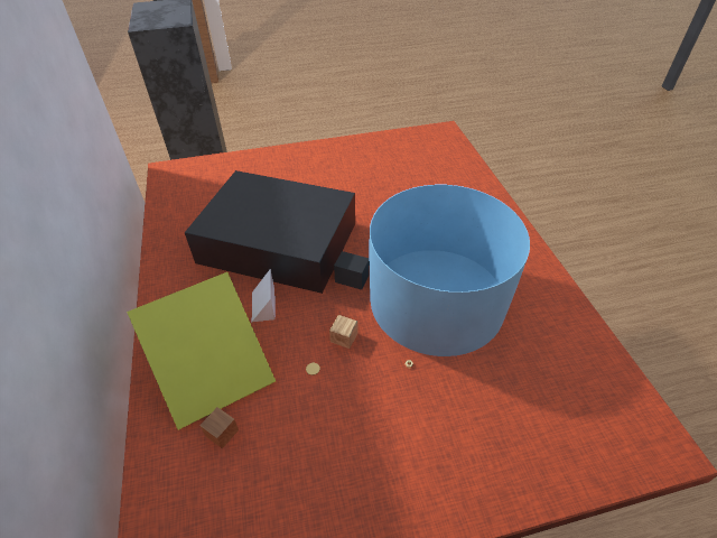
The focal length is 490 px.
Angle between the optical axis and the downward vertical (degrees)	44 degrees
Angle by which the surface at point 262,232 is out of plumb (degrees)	90 degrees
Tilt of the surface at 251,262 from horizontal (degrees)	90 degrees
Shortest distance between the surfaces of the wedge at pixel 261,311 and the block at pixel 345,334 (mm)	98 mm
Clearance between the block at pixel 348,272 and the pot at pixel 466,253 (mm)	12 mm
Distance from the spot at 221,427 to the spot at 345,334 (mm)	206 mm
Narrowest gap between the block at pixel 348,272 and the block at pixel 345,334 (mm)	82 mm
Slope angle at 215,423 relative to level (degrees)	0 degrees
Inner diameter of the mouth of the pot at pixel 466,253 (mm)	218 mm
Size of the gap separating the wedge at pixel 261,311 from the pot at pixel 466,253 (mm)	150 mm
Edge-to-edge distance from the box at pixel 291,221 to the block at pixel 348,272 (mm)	11 mm
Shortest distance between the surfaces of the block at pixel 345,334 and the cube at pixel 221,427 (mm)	178 mm
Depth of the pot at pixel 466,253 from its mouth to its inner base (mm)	138 mm
